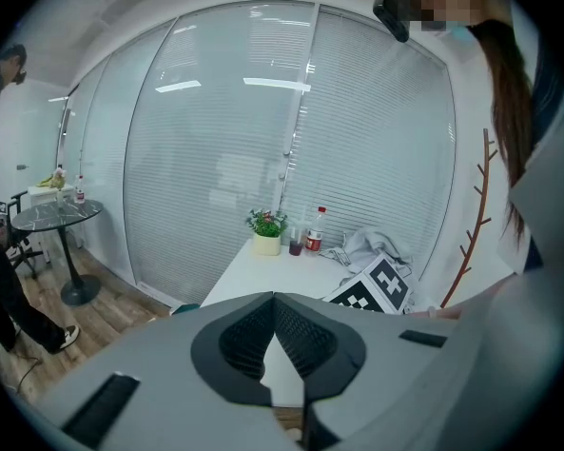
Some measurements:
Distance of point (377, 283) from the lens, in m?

Approximately 0.131 m.

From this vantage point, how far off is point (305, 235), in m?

Approximately 0.613 m.

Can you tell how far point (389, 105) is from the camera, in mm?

Approximately 514 mm.

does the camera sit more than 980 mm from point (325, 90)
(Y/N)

N.

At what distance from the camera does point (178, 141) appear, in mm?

Approximately 595 mm.

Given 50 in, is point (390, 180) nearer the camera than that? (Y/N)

Y.

